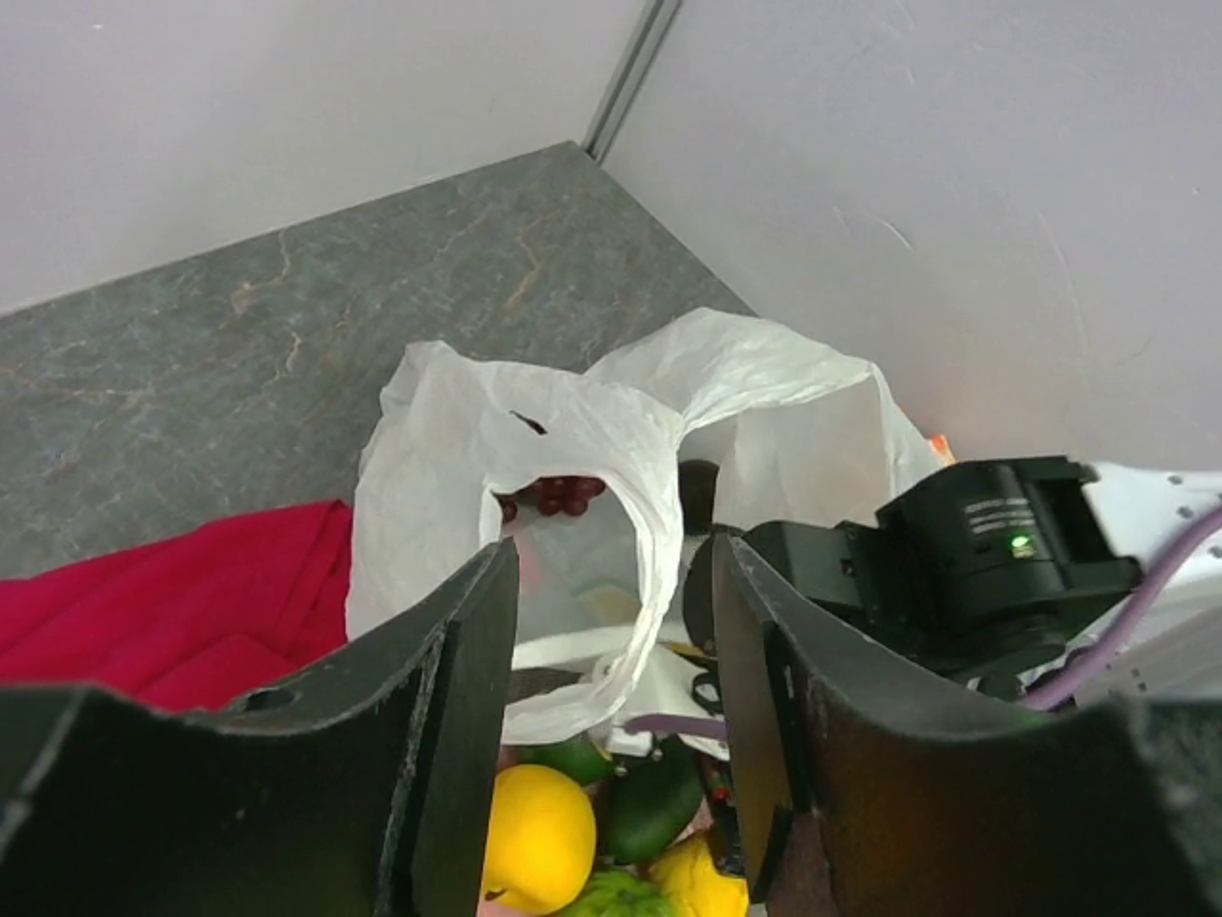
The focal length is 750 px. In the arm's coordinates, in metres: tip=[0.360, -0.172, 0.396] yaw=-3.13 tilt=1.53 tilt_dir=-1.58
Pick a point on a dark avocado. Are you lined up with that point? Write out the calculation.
Dark avocado: pixel (653, 803)
Spot straight below the gripper: (368, 861)
Offset right in the picture ~ 0.161 m
Offset up in the picture ~ 0.035 m
Picture right, in the arm's axes = (cos(yaw), sin(yaw)) = (cos(-3.13), sin(-3.13)) = (-1.000, -0.012)
Picture up, in the arm's axes = (-sin(yaw), cos(yaw)) = (0.012, -1.000)
Move = offset right * picture right + offset up * picture up = 0.161 * (-1.000, -0.012) + 0.035 * (0.012, -1.000) = (-0.161, -0.037) m
Target = tip + move = (0.360, -0.172) + (-0.161, -0.037) = (0.199, -0.209) m
Distance to move = sqrt((-0.161)**2 + (-0.037)**2) = 0.165 m
Lined up (within 0.02 m)? 0.165 >= 0.02, so no
